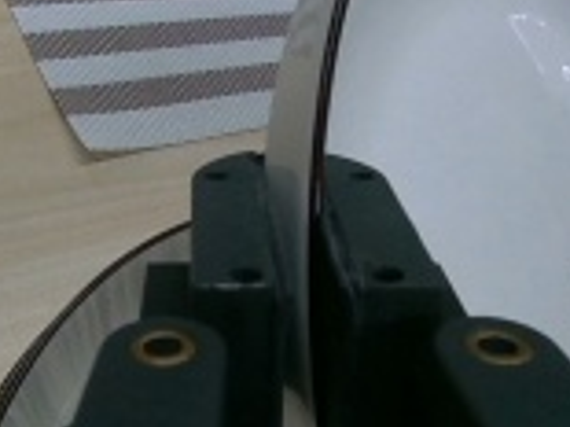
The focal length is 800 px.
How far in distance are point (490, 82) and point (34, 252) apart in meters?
0.12

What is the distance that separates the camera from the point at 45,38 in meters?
0.24

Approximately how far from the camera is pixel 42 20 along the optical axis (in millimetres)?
246

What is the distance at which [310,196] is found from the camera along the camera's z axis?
91 millimetres

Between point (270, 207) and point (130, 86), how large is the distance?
6.40 inches

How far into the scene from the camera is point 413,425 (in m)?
0.08

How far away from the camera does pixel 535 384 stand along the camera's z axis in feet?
0.22

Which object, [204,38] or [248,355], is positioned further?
[204,38]

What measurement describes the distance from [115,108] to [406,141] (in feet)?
0.35

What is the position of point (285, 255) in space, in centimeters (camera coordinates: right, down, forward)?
(0.0, 0.5, 9.4)

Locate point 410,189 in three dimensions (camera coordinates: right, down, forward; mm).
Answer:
(26, -5, 170)

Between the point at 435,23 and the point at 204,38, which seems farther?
the point at 204,38

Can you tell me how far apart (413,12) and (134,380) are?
12.4cm

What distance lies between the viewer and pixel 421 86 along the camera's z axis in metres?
0.17

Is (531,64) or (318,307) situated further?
(531,64)

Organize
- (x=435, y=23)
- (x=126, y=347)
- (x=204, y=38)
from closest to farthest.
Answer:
(x=126, y=347) → (x=435, y=23) → (x=204, y=38)

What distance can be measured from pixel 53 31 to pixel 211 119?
5.8 cm

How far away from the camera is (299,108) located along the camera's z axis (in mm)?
97

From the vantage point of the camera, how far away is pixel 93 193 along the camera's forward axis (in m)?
0.22

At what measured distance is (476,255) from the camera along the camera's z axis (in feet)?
0.59

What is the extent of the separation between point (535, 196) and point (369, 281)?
127 millimetres

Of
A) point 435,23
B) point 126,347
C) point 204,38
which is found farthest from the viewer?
point 204,38

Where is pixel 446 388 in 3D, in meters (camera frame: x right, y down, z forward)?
(0.013, 0.014, 0.068)
